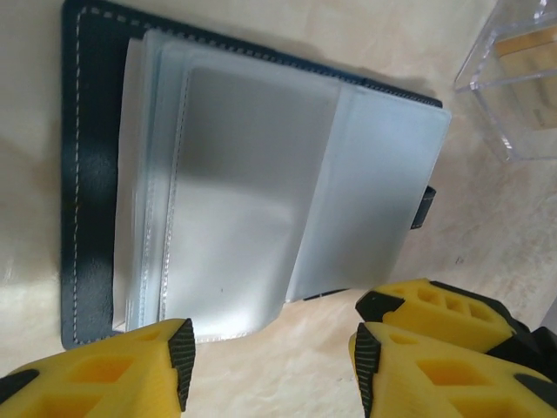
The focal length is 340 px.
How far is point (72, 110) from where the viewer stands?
0.287 ft

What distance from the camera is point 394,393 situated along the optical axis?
0.218ft

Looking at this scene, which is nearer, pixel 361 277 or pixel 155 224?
pixel 155 224

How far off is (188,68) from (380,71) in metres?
0.088

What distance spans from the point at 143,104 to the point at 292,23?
0.191ft

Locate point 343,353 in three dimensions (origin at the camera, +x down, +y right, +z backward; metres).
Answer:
(0.092, 0.046, -0.223)

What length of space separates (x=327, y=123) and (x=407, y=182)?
5.7 centimetres

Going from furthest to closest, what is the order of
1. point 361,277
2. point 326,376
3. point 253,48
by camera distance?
1. point 326,376
2. point 361,277
3. point 253,48

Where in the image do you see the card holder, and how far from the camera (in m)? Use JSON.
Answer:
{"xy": [253, 192], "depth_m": 0.115}

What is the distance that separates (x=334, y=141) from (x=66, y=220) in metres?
0.093

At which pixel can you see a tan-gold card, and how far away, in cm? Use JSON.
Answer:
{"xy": [526, 52], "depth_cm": 16.9}

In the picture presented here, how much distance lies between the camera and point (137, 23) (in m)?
0.088

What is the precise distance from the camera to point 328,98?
0.119 m

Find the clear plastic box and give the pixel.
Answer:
[513,78]

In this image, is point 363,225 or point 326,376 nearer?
point 363,225

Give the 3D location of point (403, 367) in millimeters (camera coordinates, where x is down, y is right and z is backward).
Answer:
(30, 25, -65)

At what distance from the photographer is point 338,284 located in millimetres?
169

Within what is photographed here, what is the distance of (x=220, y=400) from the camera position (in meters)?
0.170

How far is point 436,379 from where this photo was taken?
71mm

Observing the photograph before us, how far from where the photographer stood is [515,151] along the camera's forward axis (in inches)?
9.54
